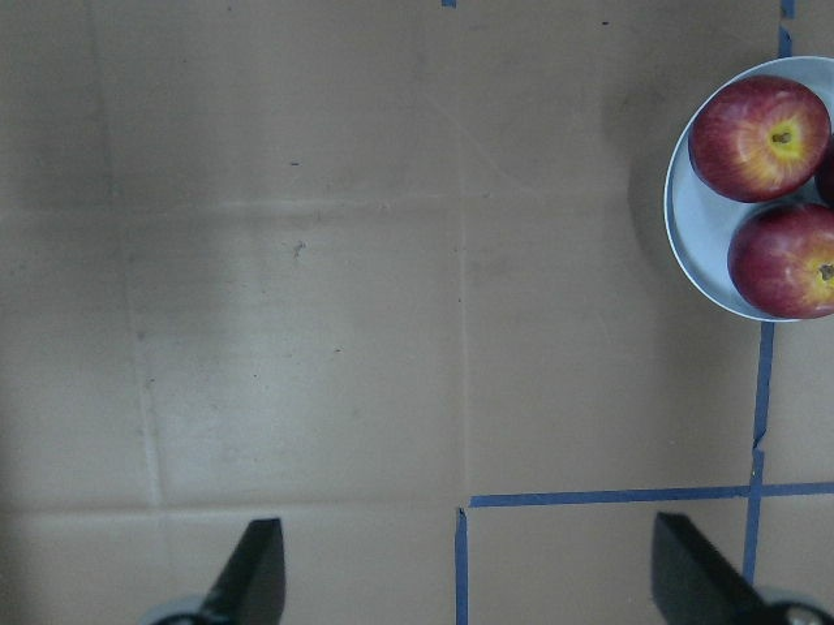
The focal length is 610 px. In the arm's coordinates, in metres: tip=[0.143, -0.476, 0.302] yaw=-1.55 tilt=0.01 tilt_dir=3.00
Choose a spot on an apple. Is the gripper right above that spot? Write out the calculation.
Apple: pixel (760, 136)
Spot straight below the gripper: (437, 341)
Offset right in the image: about 0.195 m
Offset up in the image: about 0.135 m
Image right, in the arm's axes = (cos(yaw), sin(yaw)) = (cos(-1.55), sin(-1.55)) = (0.021, -1.000)
Image up, in the arm's axes = (-sin(yaw), cos(yaw)) = (1.000, 0.021)
Move = offset right * image right + offset up * image up = 0.195 * (0.021, -1.000) + 0.135 * (1.000, 0.021) = (0.139, -0.192) m
New position = tip + move = (0.143, -0.476) + (0.139, -0.192) = (0.282, -0.668) m
Length of the move = sqrt(0.139^2 + (-0.192)^2) = 0.237 m
Lined up (within 0.02 m)? 0.237 >= 0.02, so no
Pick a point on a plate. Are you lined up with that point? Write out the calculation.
Plate: pixel (701, 220)
Spot straight below the gripper: (437, 341)
Offset right in the image: about 0.191 m
Offset up in the image: about 0.086 m
Image right, in the arm's axes = (cos(yaw), sin(yaw)) = (cos(-1.55), sin(-1.55)) = (0.021, -1.000)
Image up, in the arm's axes = (-sin(yaw), cos(yaw)) = (1.000, 0.021)
Move = offset right * image right + offset up * image up = 0.191 * (0.021, -1.000) + 0.086 * (1.000, 0.021) = (0.090, -0.189) m
New position = tip + move = (0.143, -0.476) + (0.090, -0.189) = (0.233, -0.665) m
Length of the move = sqrt(0.090^2 + (-0.189)^2) = 0.209 m
Lined up (within 0.02 m)? 0.209 >= 0.02, so no
